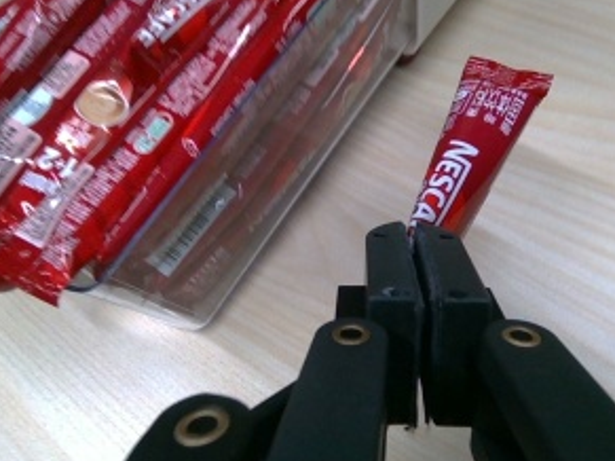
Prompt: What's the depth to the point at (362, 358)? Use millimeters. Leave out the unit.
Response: 65

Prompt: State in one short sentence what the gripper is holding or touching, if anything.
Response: The gripper's black fingers are at the lower end of a red Nescafe stick sachet, and appear to be touching or gripping it.

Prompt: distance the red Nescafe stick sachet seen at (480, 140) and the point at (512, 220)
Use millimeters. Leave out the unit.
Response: 63

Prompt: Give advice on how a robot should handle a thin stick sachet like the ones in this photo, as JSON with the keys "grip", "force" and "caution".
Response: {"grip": "pinch it across its narrow width near the middle", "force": "gentle", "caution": "avoid squeezing hard or pulling at the ends, as the packet could tear and spill"}

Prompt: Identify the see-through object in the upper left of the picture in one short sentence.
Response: It is a clear plastic container filled with red stick sachets.

